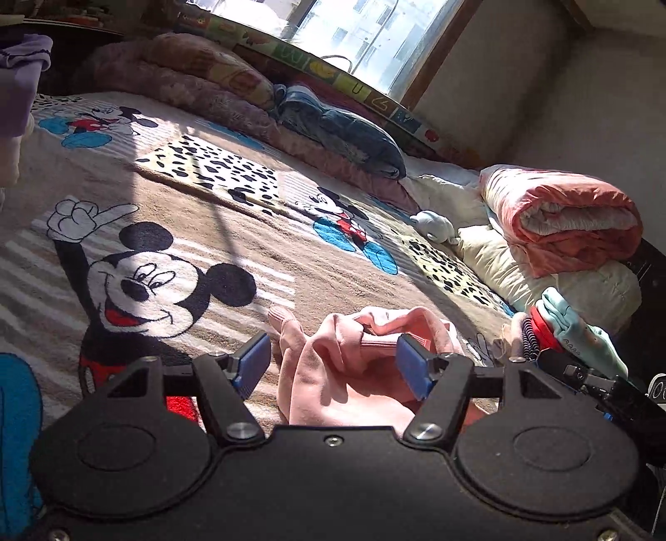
Guess how far the point at column 244, row 517 is from the lens.
[A] 0.024 meters
[B] 0.088 meters
[C] 0.037 meters
[D] 0.057 meters
C
Could you estimate how far the point at column 426, row 294 is from the camera?
[A] 0.362 meters
[B] 0.865 meters
[C] 0.560 meters
C
How far is the point at column 324, row 253 from me, looking through this camera?
[A] 0.304 meters
[B] 0.482 meters
B
How much extra depth does the point at column 385, row 193 have over the point at column 222, row 181?
[A] 0.626 meters
[B] 0.163 meters
[C] 0.319 meters
[D] 0.083 meters
A
Distance of the point at column 467, row 100 from the lens?
[A] 1.484 meters
[B] 0.800 meters
A
